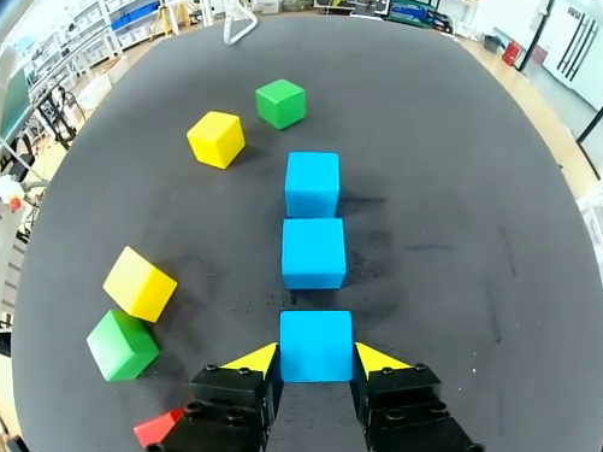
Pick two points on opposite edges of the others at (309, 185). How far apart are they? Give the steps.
Actual span ≈ 3.0 cm
Edges: (284, 185), (340, 185)
Apparent span = 340 - 284 = 56 px
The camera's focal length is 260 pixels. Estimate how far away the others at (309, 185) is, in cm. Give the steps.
Depth = focal length * actual span / apparent span = 260 * 3.0 / 56 = 13.9 cm
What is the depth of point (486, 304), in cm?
14.3
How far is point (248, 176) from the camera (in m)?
0.171
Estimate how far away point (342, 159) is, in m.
0.181
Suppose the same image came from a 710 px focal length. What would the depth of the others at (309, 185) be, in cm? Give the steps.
Depth = focal length * actual span / apparent span = 710 * 3.0 / 56 = 38.0 cm
